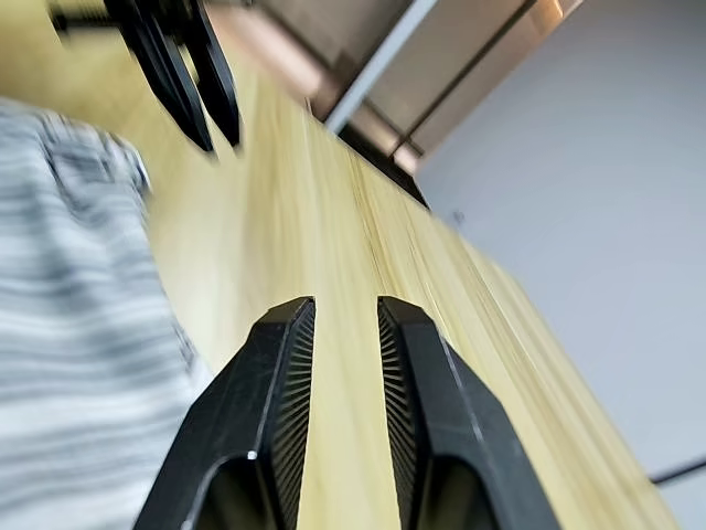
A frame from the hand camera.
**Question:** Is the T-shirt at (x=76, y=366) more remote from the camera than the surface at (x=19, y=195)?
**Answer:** no

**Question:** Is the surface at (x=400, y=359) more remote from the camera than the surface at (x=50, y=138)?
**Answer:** no

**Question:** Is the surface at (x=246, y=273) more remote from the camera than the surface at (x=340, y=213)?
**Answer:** no

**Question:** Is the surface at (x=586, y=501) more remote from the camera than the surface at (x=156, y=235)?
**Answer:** yes

